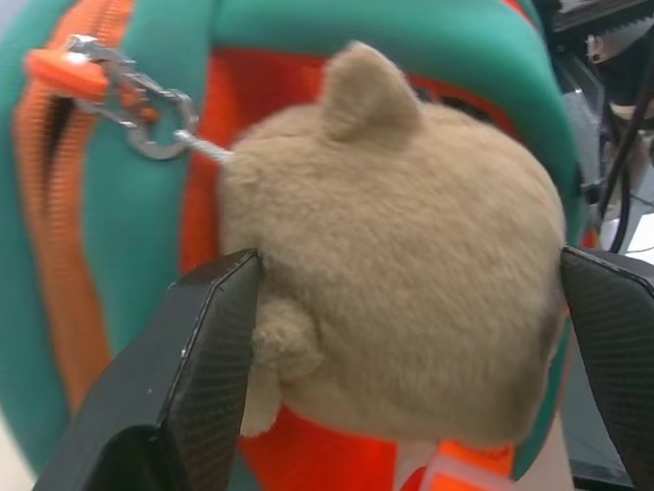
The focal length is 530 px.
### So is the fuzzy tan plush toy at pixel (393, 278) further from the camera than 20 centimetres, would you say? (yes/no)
no

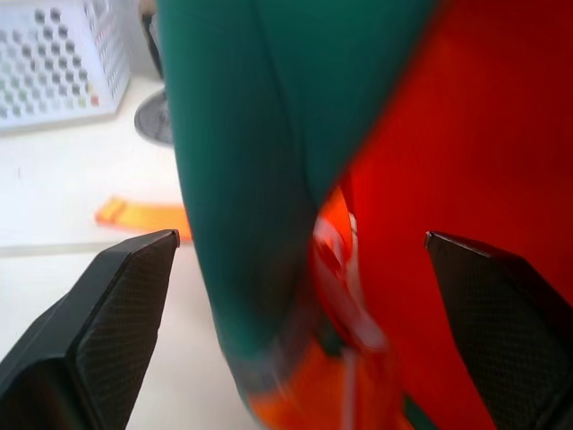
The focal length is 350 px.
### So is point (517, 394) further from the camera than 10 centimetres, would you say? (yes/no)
no

